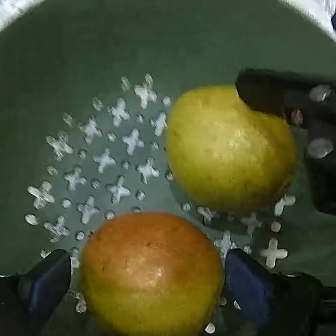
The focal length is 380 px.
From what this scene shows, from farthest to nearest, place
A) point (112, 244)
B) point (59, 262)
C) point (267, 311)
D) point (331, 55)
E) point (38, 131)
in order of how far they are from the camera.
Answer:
point (38, 131) > point (331, 55) > point (112, 244) > point (59, 262) > point (267, 311)

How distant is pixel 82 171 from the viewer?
0.218 metres

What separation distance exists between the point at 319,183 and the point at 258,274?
41 mm

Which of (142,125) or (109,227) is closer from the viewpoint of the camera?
(109,227)

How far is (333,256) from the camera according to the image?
16.1 cm

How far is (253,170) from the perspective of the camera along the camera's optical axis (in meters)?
0.164

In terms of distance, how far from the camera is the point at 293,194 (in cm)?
21.1

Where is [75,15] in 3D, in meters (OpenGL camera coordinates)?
(-0.046, 0.077, -0.177)

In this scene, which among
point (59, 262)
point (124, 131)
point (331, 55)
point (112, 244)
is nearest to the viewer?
point (59, 262)

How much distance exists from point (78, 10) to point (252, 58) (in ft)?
0.320

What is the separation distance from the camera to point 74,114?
22.1 centimetres

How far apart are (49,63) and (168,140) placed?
74mm

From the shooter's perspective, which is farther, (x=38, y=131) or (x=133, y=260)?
(x=38, y=131)

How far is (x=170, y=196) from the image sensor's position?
217 millimetres

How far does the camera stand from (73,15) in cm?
17.6

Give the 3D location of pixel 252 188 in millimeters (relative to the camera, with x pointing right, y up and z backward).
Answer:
(38, -9, -167)

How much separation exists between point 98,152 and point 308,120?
0.143m

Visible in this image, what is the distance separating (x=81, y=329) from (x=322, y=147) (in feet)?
0.444

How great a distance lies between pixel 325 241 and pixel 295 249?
0.080ft

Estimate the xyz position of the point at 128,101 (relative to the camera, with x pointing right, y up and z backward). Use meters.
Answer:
(-0.024, 0.041, -0.233)

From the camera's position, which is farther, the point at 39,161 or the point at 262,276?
the point at 39,161

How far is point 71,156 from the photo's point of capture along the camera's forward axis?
21.9 cm

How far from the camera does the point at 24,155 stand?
194 millimetres
